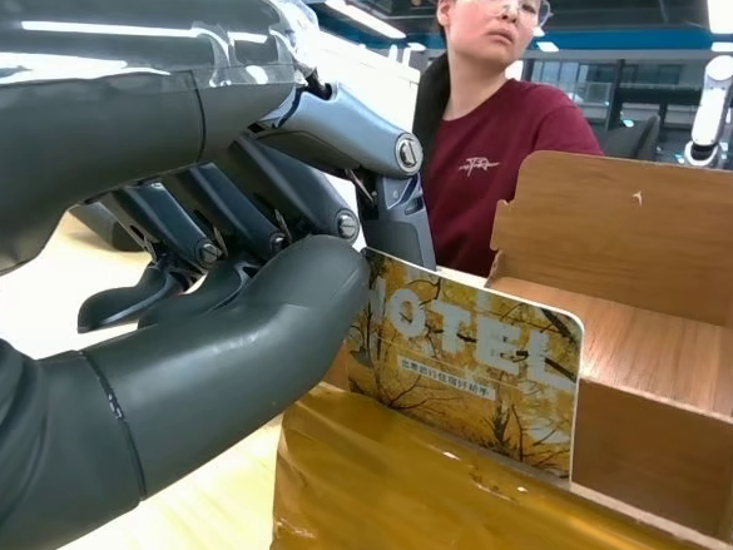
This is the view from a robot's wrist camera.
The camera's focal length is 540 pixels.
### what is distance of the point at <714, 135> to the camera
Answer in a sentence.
The picture puts the point at <714, 135> at a depth of 69.6 inches.

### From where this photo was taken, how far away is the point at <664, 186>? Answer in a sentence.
The point at <664, 186> has a depth from the camera of 8.8 inches.

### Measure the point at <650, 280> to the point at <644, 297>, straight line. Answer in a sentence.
Measured point to point, the point at <650, 280> and the point at <644, 297> are 0.3 inches apart.

